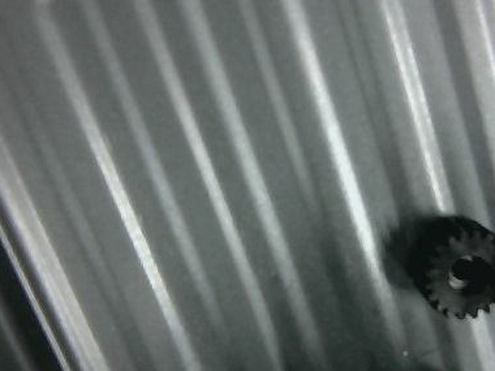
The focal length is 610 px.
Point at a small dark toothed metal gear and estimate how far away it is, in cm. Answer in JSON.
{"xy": [460, 261], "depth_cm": 13.7}
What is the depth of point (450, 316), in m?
0.148
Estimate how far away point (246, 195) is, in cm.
13.7
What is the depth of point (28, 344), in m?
0.141
